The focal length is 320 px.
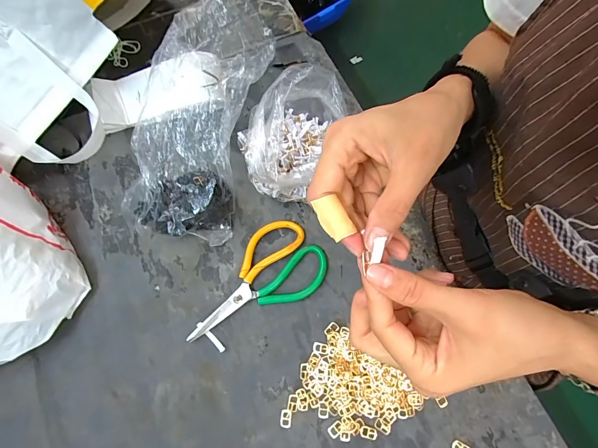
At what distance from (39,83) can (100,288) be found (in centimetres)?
28.0

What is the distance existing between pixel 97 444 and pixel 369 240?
0.410 meters

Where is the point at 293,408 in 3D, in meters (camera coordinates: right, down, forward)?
(-0.006, 0.215, 0.378)

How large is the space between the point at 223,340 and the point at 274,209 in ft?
0.604

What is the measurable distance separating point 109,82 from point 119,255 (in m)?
0.261

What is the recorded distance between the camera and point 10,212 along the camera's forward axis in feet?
1.278

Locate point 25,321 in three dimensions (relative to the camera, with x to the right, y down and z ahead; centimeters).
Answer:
(-31.5, 11.2, 37.2)

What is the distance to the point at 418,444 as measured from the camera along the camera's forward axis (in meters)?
0.365

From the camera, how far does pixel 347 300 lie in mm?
420

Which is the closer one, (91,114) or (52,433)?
(52,433)

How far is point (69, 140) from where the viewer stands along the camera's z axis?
18.74 inches

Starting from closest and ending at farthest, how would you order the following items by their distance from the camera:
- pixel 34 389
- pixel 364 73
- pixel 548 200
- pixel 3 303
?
pixel 548 200 → pixel 3 303 → pixel 34 389 → pixel 364 73

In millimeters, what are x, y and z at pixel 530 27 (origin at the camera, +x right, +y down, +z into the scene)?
(165, -140, 230)

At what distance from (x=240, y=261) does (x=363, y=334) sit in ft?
0.844

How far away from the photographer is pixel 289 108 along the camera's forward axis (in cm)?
44.4

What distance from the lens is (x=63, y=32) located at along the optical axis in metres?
0.408

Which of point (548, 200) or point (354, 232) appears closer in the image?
point (354, 232)

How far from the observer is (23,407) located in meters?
0.391

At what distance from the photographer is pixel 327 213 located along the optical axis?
0.190m

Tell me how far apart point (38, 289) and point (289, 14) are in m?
0.537

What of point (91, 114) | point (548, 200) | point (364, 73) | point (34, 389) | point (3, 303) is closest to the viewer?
point (548, 200)

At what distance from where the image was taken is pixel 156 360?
400 mm

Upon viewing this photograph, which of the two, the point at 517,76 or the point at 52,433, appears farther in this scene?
the point at 52,433
